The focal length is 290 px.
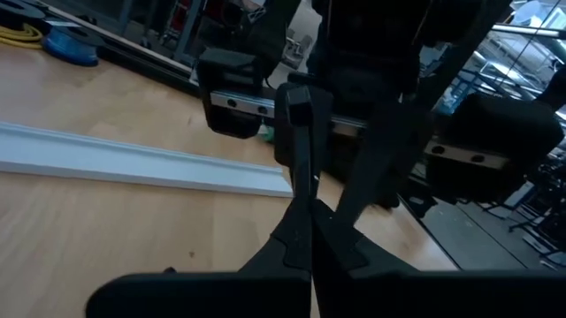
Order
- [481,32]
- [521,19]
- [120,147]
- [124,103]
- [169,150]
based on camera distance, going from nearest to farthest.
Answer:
[120,147]
[169,150]
[124,103]
[481,32]
[521,19]

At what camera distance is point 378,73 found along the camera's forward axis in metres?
0.166

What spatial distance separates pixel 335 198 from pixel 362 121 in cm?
27.4

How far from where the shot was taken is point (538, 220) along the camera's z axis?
3.426 meters

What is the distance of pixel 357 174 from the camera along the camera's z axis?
0.446 feet

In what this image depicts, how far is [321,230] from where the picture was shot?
0.080 meters

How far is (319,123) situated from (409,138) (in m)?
0.047

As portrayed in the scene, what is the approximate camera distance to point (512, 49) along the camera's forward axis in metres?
4.136

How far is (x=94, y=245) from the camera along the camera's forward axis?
0.181 metres

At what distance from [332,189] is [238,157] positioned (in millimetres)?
157

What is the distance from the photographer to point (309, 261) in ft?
0.205

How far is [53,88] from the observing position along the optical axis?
0.312 meters

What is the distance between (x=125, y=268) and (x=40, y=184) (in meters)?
0.092

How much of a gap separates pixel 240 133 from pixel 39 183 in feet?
0.484

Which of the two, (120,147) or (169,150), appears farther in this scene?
(169,150)

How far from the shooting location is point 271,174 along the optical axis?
383 mm

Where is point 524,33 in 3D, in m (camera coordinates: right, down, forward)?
(3.427, -1.834, 4.046)

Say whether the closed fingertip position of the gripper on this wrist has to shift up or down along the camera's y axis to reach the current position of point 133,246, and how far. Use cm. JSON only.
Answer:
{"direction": "down", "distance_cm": 3.9}

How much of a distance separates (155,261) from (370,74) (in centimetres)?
18.4

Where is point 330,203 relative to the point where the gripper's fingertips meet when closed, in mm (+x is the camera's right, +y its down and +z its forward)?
(54, 40, 295)

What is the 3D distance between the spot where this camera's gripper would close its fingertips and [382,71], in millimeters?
102

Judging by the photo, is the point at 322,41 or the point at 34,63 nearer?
the point at 322,41

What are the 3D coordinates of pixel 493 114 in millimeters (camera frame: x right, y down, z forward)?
(107, -24, 146)

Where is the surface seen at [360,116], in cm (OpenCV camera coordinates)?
(4.5, -2.7, 17.0)

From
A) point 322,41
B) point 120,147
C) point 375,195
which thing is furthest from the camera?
point 120,147

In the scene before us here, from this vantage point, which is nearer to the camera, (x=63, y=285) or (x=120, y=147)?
(x=63, y=285)

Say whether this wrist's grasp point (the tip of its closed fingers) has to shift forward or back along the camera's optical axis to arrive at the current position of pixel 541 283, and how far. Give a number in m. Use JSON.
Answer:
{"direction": "back", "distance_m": 0.074}
